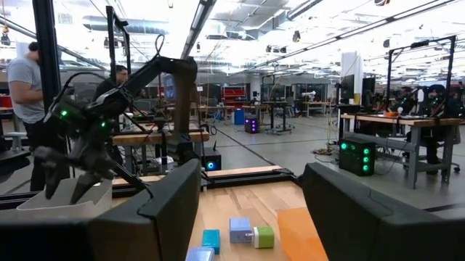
Prompt: Will the fingertips stop short of the green block seen at column 264, row 234 if the gripper is pushed forward 0.6 m?
A) Yes
B) No
Response: B)

Prompt: Pick right or left: where is the blue block seen at column 211, row 238 relative to the gripper jaws in the photo?
A) right
B) left
Response: B)

Prompt: In this photo, is the gripper on the left or the right side of the green block seen at column 264, row 234?
A) right
B) left
Response: B)

Prompt: Would a 0.1 m advance of the gripper push its fingertips past the spot where they're even with the blue block seen at column 211, row 238?
A) Yes
B) No
Response: B)

